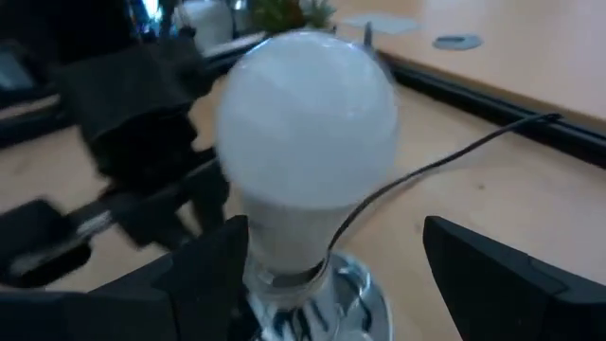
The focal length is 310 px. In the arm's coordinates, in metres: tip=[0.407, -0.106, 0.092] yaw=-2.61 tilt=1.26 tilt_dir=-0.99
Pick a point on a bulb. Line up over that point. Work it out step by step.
Bulb: pixel (308, 121)
Where the gripper would land: (336, 223)
Gap right in the picture ≈ -0.004 m
Gap up in the picture ≈ 0.005 m
Picture right, in the arm's axes = (cos(yaw), sin(yaw)) = (cos(-2.61), sin(-2.61)) = (-0.862, -0.507)
Picture up, in the arm's axes = (-sin(yaw), cos(yaw)) = (0.507, -0.862)
Move = gap right × picture right + gap up × picture up = -0.004 × (-0.862, -0.507) + 0.005 × (0.507, -0.862) = (0.006, -0.002) m
Target = tip + move = (0.407, -0.106) + (0.006, -0.002) = (0.413, -0.108) m
Distance to move = √(0.006² + (-0.002)²) = 0.006 m
Lined up to begin with (within 0.02 m)? 0.006 < 0.02, so yes
